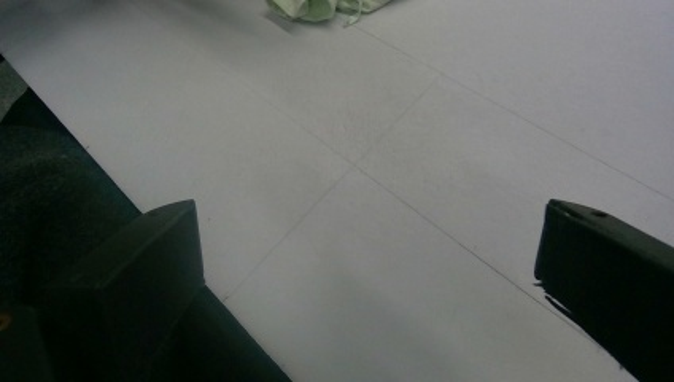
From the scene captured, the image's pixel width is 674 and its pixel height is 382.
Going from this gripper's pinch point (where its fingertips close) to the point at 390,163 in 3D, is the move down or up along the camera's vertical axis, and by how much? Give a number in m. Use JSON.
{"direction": "up", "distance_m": 0.026}

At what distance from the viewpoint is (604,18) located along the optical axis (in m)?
0.243

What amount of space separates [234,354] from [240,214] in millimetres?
77

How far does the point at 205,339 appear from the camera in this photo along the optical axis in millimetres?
178

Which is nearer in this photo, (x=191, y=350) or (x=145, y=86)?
(x=191, y=350)

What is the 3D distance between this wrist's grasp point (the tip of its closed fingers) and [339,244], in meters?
0.085

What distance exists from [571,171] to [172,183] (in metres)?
0.243

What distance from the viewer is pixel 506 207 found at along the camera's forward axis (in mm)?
193

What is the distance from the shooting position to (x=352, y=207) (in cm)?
20.3

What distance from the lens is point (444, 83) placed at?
0.232 m

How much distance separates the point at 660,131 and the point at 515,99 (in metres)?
0.082

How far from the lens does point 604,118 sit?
210 millimetres

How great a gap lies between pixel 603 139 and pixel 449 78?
0.325ft

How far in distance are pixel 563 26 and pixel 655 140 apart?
0.101 metres

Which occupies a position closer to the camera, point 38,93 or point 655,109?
point 655,109

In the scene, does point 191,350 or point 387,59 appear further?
point 387,59

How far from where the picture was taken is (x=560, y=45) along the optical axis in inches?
9.31

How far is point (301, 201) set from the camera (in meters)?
0.207

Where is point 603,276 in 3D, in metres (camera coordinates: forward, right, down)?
(0.076, 0.059, 0.019)

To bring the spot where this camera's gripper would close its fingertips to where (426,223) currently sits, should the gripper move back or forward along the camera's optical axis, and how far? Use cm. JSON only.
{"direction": "forward", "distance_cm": 8.2}

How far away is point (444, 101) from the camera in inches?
8.92

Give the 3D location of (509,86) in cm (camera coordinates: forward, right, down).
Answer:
(22.7, 11.5, -6.9)

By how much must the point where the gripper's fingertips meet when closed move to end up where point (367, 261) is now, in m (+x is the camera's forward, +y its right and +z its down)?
(0.076, 0.009, 0.030)

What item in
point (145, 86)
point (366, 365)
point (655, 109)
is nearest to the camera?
point (366, 365)

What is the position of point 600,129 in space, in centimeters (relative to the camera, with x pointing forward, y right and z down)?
(20.8, 16.1, -3.8)

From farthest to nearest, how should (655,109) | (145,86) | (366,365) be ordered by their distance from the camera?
(145,86)
(655,109)
(366,365)

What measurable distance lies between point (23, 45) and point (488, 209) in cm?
38.9
